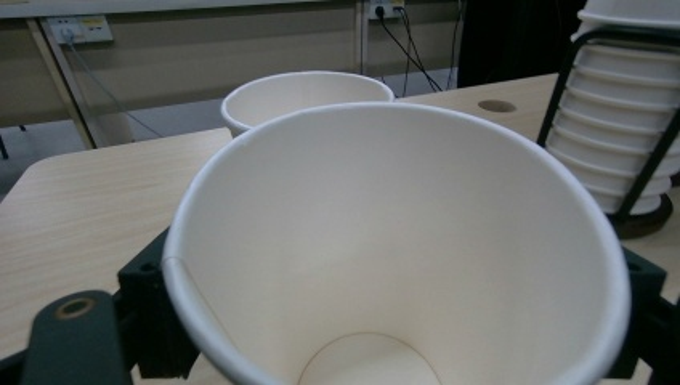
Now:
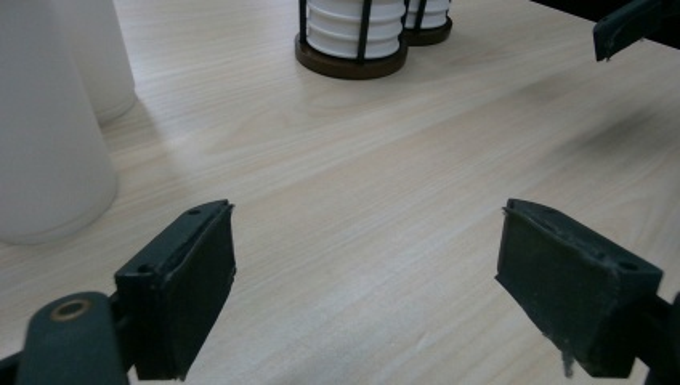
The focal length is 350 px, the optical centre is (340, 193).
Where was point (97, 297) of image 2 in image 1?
on the gripper
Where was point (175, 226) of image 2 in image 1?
on the gripper
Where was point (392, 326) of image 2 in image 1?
out of view
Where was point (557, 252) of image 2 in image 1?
on the gripper
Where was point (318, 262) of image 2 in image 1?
out of view
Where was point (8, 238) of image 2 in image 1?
out of view
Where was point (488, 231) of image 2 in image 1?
out of view
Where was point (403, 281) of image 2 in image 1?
out of view
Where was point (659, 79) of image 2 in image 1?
out of view
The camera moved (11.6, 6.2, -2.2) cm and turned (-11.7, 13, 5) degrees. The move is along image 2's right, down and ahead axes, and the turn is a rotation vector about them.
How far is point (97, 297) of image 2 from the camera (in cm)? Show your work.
Same point in image 1: it moves with the camera, so can't triangulate
Depth by eye ≈ 6.3 cm
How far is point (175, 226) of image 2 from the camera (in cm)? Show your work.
Same point in image 1: it moves with the camera, so can't triangulate
Depth by eye ≈ 8.1 cm
